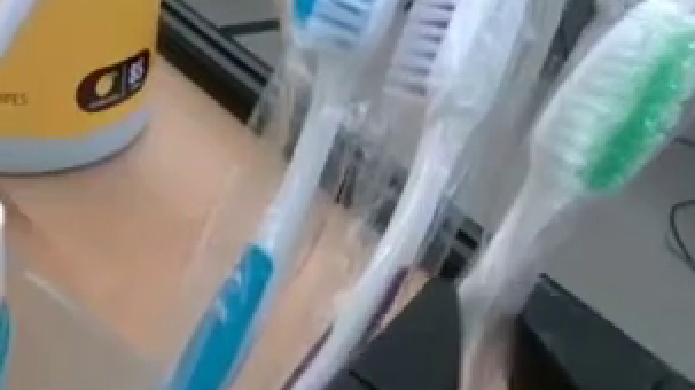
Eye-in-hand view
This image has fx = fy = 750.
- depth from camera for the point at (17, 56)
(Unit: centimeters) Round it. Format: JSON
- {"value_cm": 26}
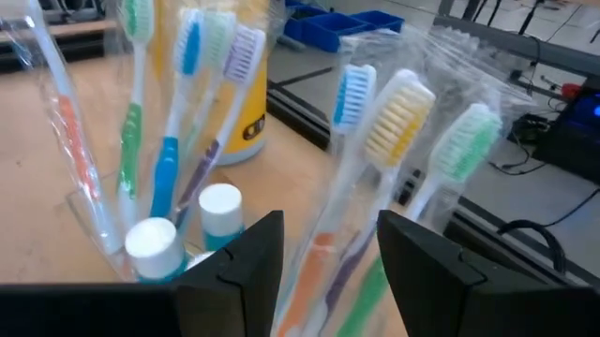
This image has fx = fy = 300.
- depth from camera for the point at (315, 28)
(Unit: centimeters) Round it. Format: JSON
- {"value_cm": 279}
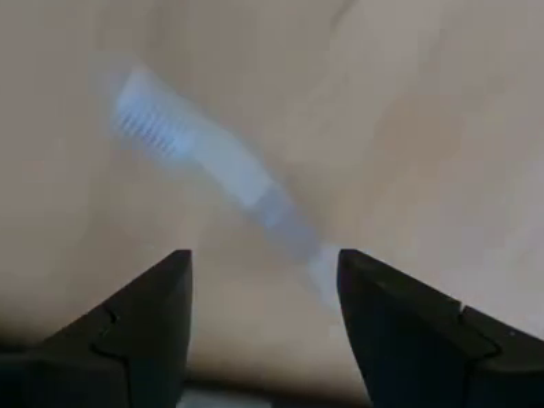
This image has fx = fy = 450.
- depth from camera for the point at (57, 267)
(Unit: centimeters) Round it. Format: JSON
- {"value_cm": 19}
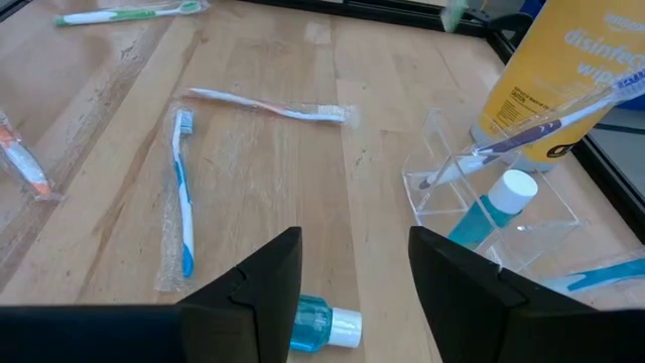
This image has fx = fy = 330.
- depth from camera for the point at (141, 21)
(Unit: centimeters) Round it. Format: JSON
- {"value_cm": 45}
